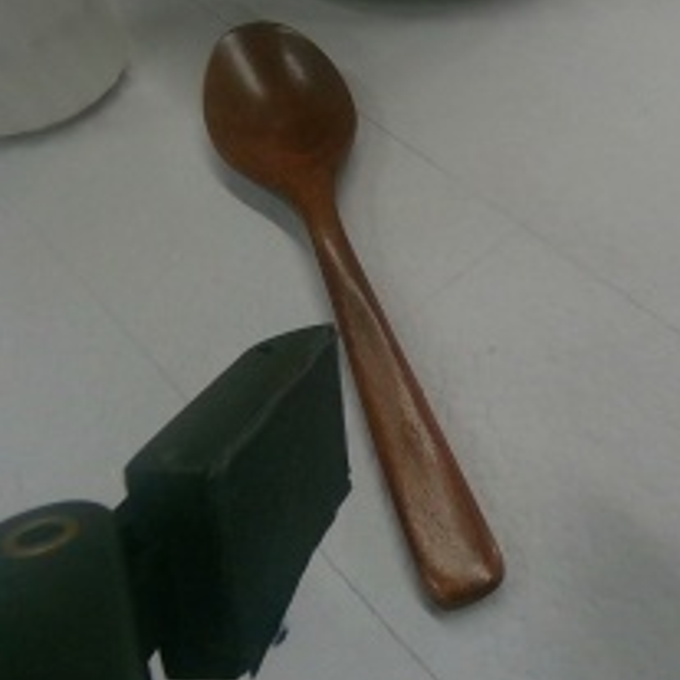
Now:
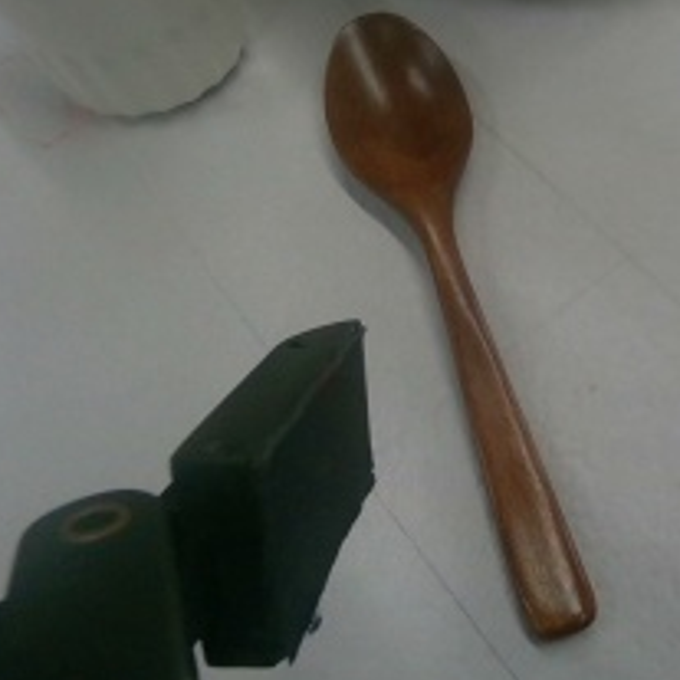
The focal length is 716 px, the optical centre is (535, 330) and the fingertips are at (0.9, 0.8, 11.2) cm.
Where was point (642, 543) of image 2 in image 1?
[553, 499]
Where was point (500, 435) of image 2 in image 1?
[392, 404]
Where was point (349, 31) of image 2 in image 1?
[228, 39]
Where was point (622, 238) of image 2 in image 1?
[515, 209]
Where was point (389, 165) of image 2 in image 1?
[272, 161]
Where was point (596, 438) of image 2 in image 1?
[497, 398]
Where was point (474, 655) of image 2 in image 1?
[369, 638]
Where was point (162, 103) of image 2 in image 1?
[34, 121]
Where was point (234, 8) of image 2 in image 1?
[114, 36]
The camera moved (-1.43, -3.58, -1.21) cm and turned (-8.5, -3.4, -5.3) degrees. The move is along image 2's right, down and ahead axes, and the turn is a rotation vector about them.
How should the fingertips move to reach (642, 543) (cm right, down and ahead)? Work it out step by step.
In image 1: (553, 499)
Lens distortion: small
Without the rotation = (553, 499) rotated by (8.5, 3.4, 5.3) degrees = (584, 393)
Disparity in y = 393 - 543 = -150 px
Pixels from centre = 393 - 330 = 63 px
Depth = (focal length * move down - pixels from centre * move ahead) / disparity = (716 * (-3.58) - 63 * (-1.21)) / (-150) = (-2563.28 - (-76.23)) / (-150) = -2487.05 / (-150) = 16.6 cm
Right of the camera = (x - centre x) * depth / focal length = (642 - 535) * 16.6 / 716 = 2.5 cm
Down from the camera = (y - centre y) * depth / focal length = (543 - 330) * 16.6 / 716 = 4.9 cm
Offset = (right, down, depth) - fingertips = (2.5, 4.9, 16.6) - (0.9, 0.8, 11.2) = (1.6, 4.1, 5.4) cm
Between the fingers? no
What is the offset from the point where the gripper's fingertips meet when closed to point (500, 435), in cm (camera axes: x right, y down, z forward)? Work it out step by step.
In image 1: (392, 404)
Lens distortion: small
Without the rotation = (392, 404) rotated by (8.5, 3.4, 5.3) degrees = (435, 286)
Disparity in y = 286 - 435 = -149 px
Pixels from centre = 286 - 330 = -44 px
Depth = (focal length * move down - pixels from centre * move ahead) / disparity = (716 * (-3.58) - (-44) * (-1.21)) / (-149) = (-2563.28 - 53.24) / (-149) = -2616.52 / (-149) = 17.6 cm
Right of the camera = (x - centre x) * depth / focal length = (500 - 535) * 17.6 / 716 = -0.9 cm
Down from the camera = (y - centre y) * depth / focal length = (435 - 330) * 17.6 / 716 = 2.6 cm
Offset = (right, down, depth) - fingertips = (-0.9, 2.6, 17.6) - (0.9, 0.8, 11.2) = (-1.8, 1.8, 6.4) cm
Between the fingers? no
